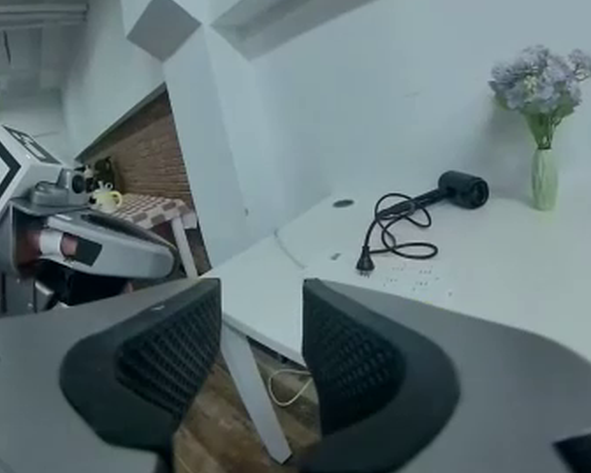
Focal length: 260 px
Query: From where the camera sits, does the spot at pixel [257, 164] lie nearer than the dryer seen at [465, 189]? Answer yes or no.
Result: No
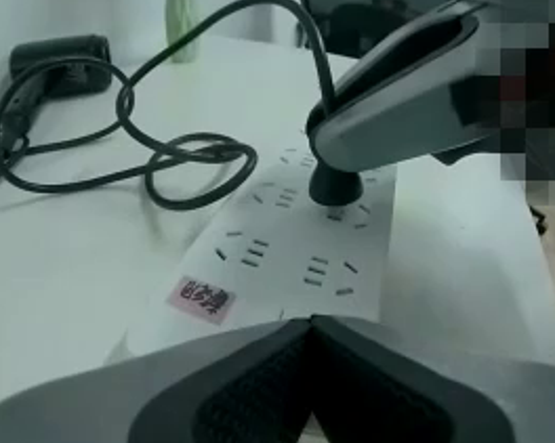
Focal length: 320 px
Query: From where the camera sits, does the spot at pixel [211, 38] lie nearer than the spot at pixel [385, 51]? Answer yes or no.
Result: No
